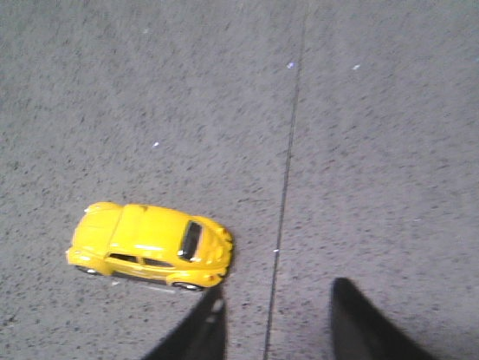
What's the real length of the beetle, longest dimension?
(1) 11 centimeters
(2) 6 centimeters
(3) 19 centimeters
1
need width of the beetle
(1) 3 centimeters
(2) 5 centimeters
2
Estimate the distance between the camera and the beetle.
(1) 43 centimeters
(2) 71 centimeters
(3) 26 centimeters
3
